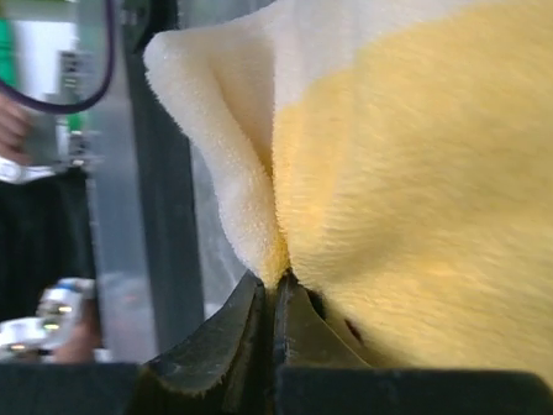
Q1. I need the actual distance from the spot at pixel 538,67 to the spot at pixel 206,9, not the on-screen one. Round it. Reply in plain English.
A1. They're about 17 cm apart.

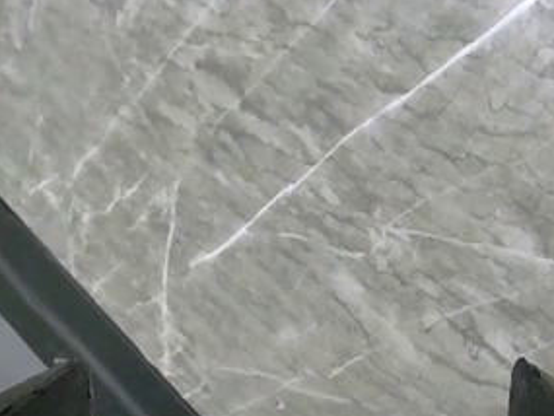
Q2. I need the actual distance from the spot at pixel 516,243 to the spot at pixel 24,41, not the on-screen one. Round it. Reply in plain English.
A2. They're about 29 cm apart.

